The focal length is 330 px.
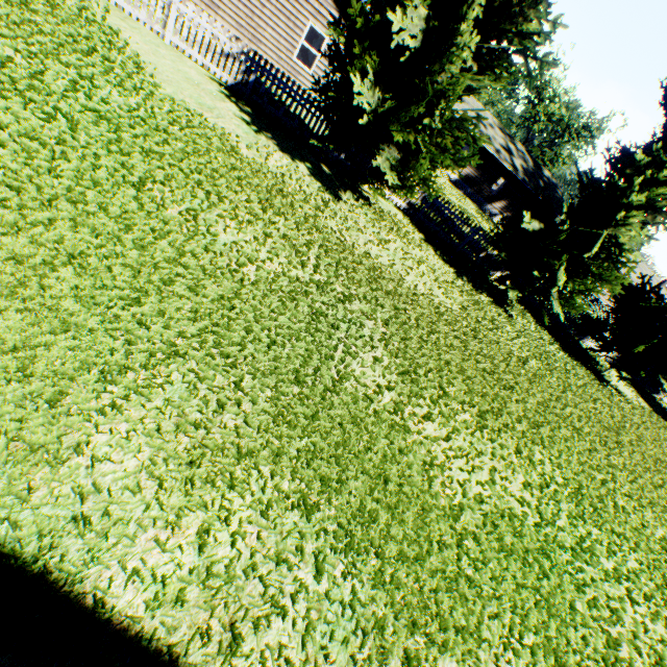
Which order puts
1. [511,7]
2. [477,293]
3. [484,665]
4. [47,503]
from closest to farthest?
[47,503]
[484,665]
[511,7]
[477,293]

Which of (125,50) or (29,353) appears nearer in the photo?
(29,353)

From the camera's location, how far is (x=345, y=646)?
269 cm

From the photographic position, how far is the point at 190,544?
245 centimetres

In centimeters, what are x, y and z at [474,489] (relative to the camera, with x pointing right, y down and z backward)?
(208, 230, -492)

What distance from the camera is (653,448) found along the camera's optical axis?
1227 centimetres

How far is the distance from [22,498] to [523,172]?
4065 centimetres

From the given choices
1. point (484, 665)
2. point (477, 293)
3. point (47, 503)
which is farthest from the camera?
point (477, 293)

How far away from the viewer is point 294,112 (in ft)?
35.9

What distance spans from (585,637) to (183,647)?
5018mm

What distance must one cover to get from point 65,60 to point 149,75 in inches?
83.2

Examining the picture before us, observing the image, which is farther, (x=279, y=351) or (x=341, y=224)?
(x=341, y=224)

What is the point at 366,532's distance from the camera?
335 cm

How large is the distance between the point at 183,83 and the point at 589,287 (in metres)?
13.9

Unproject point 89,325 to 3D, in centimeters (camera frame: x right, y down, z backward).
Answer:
(-225, -7, -306)

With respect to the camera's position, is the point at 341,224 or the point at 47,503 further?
the point at 341,224

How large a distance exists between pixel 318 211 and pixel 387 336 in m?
3.76

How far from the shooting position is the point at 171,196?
5.11m

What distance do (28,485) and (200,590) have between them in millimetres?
1368

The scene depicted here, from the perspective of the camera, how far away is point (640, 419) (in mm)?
14477

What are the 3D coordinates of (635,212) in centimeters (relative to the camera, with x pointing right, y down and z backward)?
(897, -361, -991)

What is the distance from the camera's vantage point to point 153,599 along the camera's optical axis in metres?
2.21

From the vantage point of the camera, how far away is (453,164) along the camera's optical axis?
397 inches
